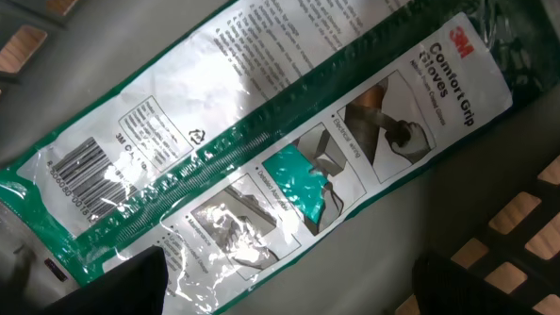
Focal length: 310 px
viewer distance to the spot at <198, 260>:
175 millimetres
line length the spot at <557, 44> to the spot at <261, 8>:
162 millimetres
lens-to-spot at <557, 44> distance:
162 millimetres
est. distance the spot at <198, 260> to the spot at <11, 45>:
134 millimetres
